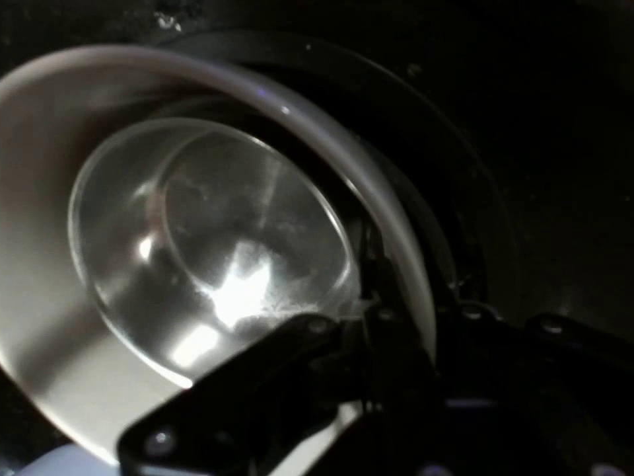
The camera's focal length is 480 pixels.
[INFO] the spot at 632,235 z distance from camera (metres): 0.19
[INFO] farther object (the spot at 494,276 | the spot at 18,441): spot at 18,441
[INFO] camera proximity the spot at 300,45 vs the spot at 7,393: spot at 300,45
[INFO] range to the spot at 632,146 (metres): 0.17
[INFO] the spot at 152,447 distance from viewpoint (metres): 0.08
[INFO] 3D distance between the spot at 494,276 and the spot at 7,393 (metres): 0.37
